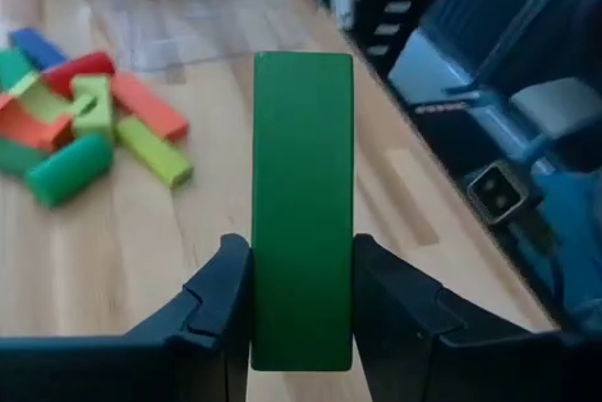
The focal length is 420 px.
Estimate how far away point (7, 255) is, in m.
0.28
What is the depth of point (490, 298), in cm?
33.9
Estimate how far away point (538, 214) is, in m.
0.35
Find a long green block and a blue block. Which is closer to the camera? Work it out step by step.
Long green block: at (303, 80), depth ≈ 9.5 cm
Blue block: at (40, 50), depth ≈ 38.7 cm
Depths: 9.5 < 38.7
Answer: long green block
